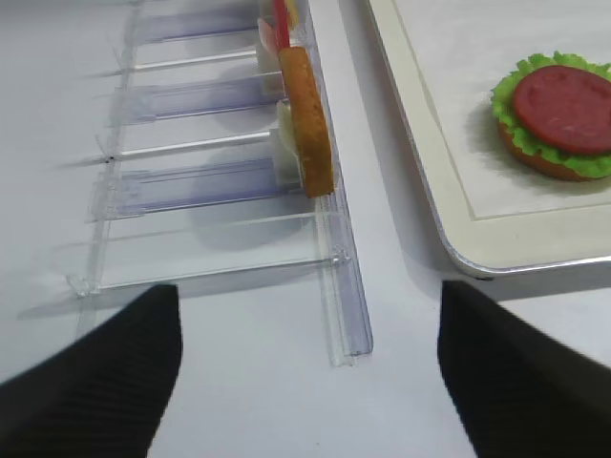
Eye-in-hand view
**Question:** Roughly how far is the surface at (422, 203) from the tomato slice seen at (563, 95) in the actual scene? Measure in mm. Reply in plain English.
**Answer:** It's about 129 mm.

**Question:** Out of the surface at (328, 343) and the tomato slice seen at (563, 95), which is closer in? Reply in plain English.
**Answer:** The surface at (328, 343) is nearer.

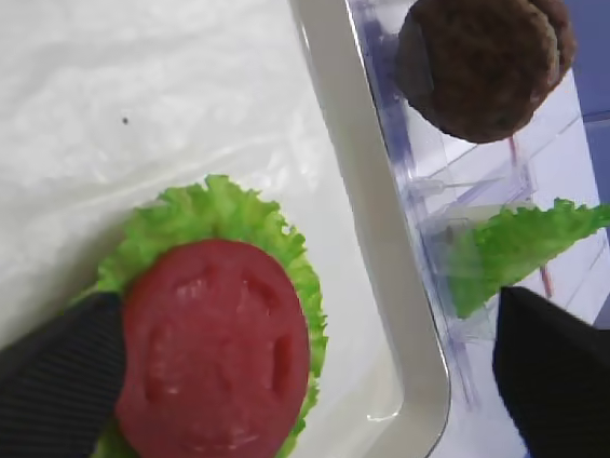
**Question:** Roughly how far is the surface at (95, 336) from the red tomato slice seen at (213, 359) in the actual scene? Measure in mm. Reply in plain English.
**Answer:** It's about 79 mm.

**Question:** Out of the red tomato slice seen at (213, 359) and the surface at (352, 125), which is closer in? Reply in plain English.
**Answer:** The red tomato slice seen at (213, 359) is nearer.

